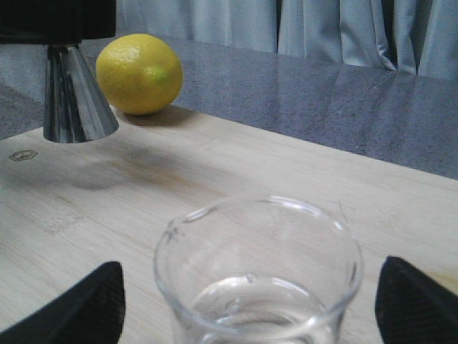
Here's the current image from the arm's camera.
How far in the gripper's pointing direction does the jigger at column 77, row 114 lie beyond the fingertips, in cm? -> 11.6 cm
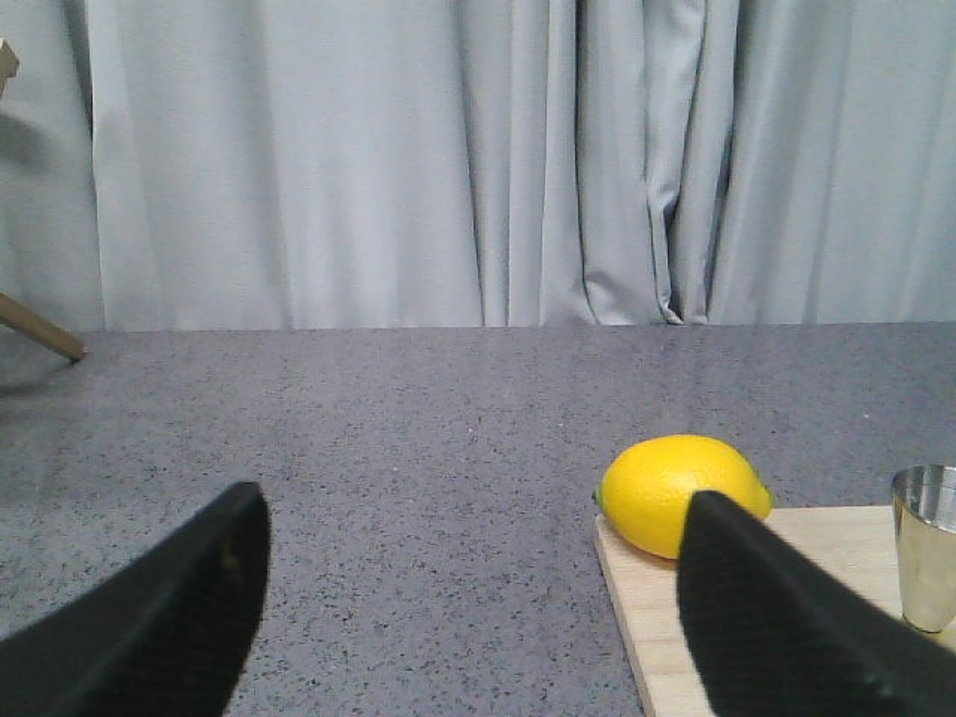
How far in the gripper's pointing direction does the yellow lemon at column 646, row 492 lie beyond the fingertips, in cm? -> 23.7 cm
